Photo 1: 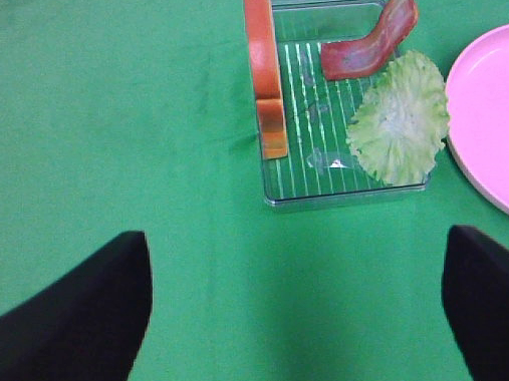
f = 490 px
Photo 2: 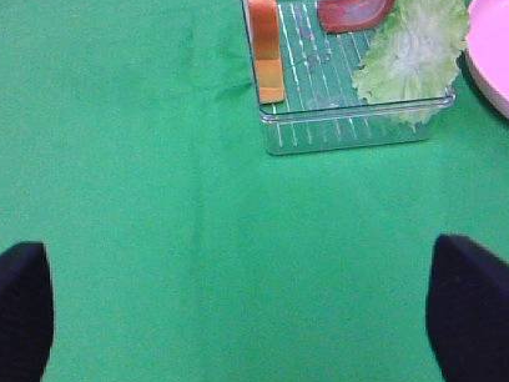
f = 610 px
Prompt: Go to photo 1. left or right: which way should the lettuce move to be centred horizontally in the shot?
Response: Left

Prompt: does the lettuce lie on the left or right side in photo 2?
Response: Right

